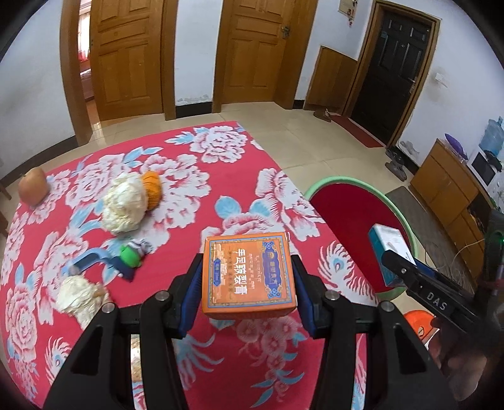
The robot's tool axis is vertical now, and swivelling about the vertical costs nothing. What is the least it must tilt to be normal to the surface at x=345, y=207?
88°
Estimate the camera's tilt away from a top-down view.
43°
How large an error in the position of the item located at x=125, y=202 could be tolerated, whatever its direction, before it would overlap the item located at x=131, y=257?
1.6cm
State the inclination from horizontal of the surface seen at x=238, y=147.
0°
